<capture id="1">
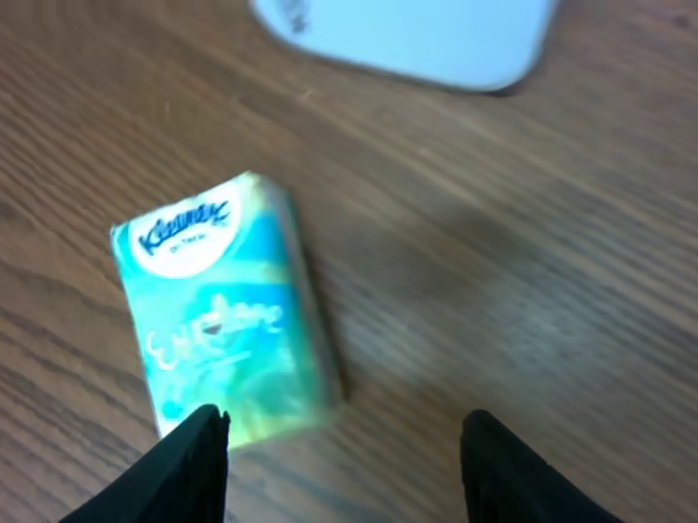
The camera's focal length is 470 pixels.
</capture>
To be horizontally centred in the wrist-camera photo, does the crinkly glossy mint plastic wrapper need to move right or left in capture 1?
right
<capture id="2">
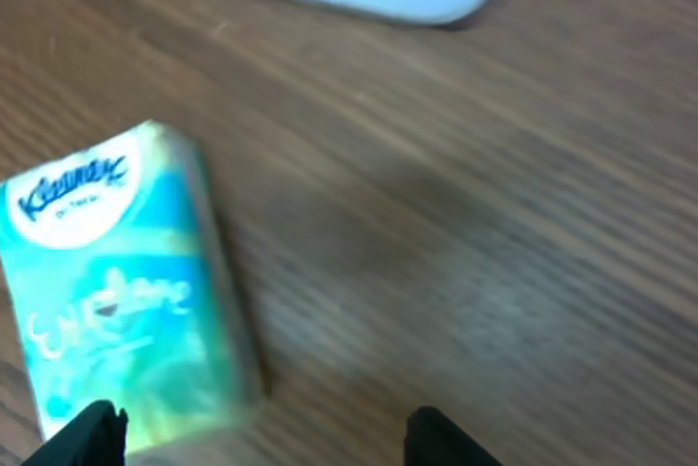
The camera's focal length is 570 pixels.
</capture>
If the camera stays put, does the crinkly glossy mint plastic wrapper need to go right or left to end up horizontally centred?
right
